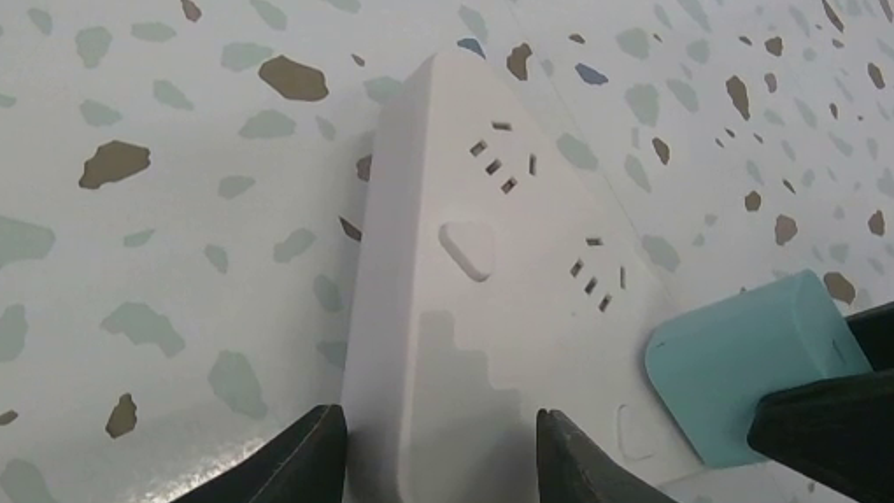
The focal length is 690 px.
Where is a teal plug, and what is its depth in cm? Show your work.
Pixel: (779, 335)
Opposite edges: (673, 416), (841, 313)
Size in pixels = sqrt((841 - 673)^2 + (416 - 313)^2) = 197 px
Physical size: about 4.8 cm
Distance from the camera = focal length * physical size / size in pixels = 690 * 4.8 / 197 = 16.8 cm
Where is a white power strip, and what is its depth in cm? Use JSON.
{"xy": [507, 304], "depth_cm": 16.6}
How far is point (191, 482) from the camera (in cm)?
16.1
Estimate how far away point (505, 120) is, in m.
0.19
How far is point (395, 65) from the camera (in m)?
0.23
